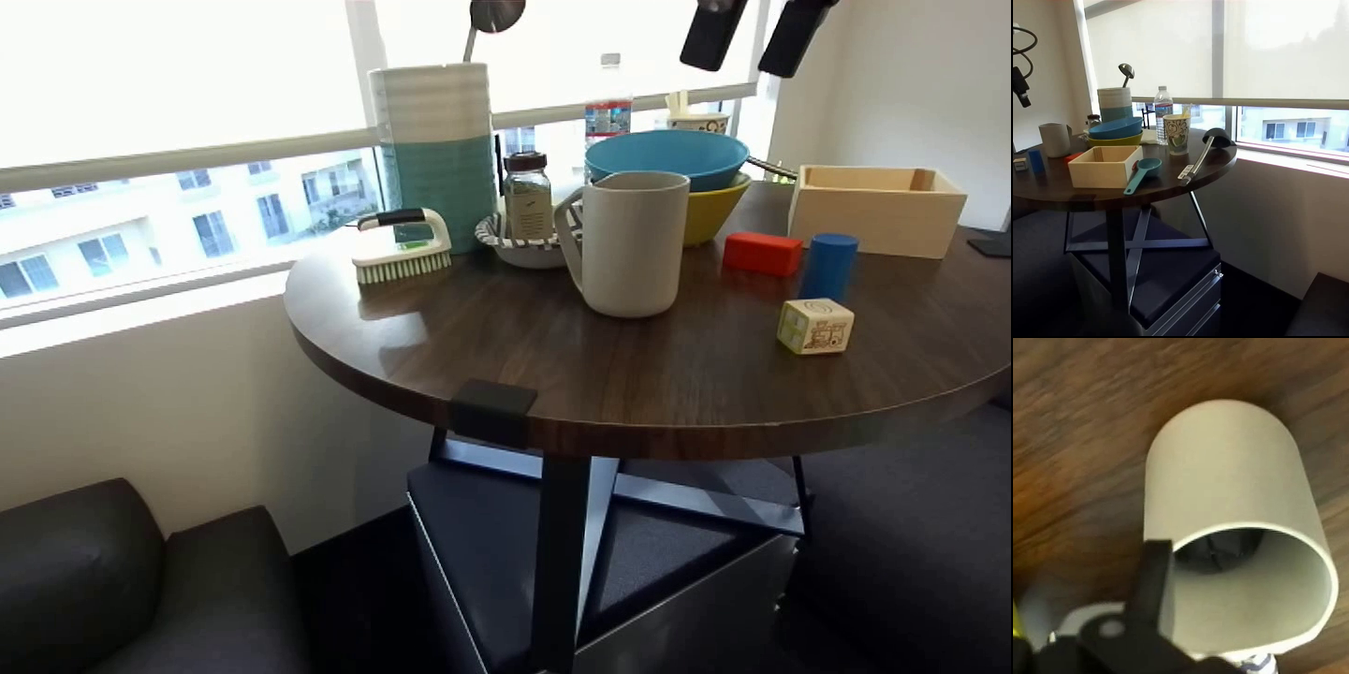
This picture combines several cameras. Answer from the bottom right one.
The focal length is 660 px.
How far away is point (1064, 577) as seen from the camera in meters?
0.395

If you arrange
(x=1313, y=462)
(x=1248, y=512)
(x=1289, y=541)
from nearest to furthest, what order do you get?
(x=1248, y=512)
(x=1289, y=541)
(x=1313, y=462)

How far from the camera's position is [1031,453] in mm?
339

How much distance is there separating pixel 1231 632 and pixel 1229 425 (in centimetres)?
9.5

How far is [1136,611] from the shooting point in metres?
0.127

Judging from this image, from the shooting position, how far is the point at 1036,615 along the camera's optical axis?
413 mm

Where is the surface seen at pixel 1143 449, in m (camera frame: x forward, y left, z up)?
(0.339, 0.019, 0.029)

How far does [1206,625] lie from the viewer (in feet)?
1.004

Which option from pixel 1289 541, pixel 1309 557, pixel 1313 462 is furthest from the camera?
pixel 1313 462

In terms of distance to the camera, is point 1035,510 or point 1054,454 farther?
point 1035,510

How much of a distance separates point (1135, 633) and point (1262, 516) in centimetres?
13.7

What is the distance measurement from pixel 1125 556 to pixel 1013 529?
64 mm

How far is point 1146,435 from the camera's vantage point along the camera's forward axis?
33.4cm

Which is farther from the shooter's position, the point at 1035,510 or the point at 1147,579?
the point at 1035,510

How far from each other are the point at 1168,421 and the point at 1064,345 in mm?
62

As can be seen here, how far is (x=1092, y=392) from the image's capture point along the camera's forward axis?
31.8 centimetres

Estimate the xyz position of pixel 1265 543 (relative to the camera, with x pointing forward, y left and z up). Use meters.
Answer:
(0.343, -0.045, -0.020)

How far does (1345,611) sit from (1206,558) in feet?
0.422

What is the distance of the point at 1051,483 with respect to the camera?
0.351 meters

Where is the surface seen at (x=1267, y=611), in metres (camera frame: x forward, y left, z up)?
(0.310, -0.041, -0.050)

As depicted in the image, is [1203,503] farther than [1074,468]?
No

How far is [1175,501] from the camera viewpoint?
0.271 meters
